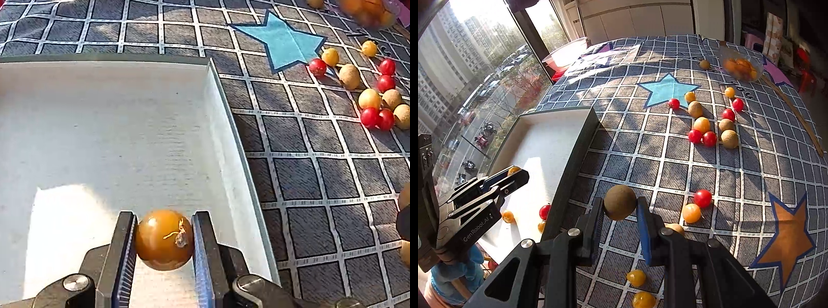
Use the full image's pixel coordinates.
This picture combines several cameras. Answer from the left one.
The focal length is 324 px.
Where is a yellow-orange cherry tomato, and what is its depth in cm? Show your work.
Pixel: (164, 239)
Edges: (162, 209), (166, 271)
Apparent size = √((166 - 162)² + (271 - 209)²) = 62 px
Actual size ≈ 2.2 cm
Distance from the camera = focal length · actual size / apparent size = 324 · 2.2 / 62 = 11.5 cm
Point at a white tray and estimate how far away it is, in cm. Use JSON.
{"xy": [83, 116], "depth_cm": 23.4}
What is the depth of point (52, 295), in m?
0.072
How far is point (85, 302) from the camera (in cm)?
7.5
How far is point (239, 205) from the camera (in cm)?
18.8
